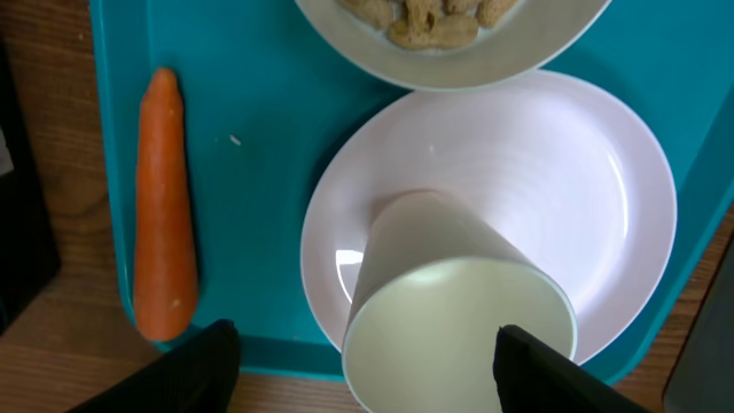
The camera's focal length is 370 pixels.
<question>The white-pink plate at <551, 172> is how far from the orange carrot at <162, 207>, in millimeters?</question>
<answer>191 millimeters.</answer>
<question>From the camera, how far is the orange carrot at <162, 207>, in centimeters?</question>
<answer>17.8 centimeters.</answer>
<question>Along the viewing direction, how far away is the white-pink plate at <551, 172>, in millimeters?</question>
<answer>185 millimeters.</answer>
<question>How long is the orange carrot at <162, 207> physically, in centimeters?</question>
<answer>14.1 centimeters.</answer>
